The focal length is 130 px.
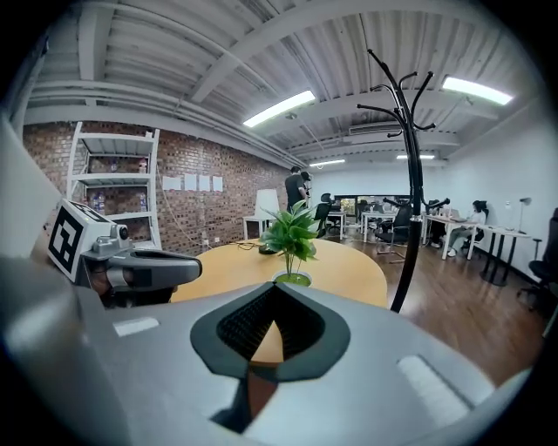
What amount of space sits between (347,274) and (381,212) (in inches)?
147.35

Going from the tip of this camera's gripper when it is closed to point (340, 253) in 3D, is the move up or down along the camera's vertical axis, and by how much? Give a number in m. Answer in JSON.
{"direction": "down", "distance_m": 0.148}

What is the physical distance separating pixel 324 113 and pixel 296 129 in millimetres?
1186

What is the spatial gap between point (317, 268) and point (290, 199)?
1911 mm

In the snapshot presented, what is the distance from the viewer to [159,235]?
4.143ft

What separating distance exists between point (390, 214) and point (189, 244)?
460.4 centimetres

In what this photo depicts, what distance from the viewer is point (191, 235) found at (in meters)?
2.186

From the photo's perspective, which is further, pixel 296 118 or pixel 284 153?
pixel 284 153

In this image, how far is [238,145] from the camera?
2912mm

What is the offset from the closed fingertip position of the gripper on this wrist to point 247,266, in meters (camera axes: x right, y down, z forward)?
(-0.130, 0.177, 0.520)

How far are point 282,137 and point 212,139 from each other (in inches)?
79.87

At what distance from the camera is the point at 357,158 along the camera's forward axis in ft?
14.251

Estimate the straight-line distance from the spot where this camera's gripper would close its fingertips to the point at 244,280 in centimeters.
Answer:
44.8

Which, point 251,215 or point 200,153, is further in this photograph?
point 251,215

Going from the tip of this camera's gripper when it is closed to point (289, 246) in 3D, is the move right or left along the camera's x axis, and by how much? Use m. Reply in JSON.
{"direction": "right", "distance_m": 0.040}

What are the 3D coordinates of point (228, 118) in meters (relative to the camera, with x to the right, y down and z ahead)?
(-1.016, -2.225, 2.429)

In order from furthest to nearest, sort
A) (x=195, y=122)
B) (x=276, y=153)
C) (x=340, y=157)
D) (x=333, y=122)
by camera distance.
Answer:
(x=340, y=157), (x=276, y=153), (x=333, y=122), (x=195, y=122)

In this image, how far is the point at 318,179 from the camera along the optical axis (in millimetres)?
5301

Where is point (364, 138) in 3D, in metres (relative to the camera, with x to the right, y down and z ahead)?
(2.250, -2.041, 2.715)

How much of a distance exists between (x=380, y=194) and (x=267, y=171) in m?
4.254

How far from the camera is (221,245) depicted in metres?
2.705

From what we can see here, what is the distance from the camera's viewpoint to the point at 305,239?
0.913ft

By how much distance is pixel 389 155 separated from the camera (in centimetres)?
365.2

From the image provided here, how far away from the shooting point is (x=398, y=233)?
1.863 meters

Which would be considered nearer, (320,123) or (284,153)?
(320,123)

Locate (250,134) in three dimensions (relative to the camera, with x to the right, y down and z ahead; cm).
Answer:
(-52.7, -182.2, 256.6)

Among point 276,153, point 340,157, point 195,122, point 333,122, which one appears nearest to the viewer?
point 195,122
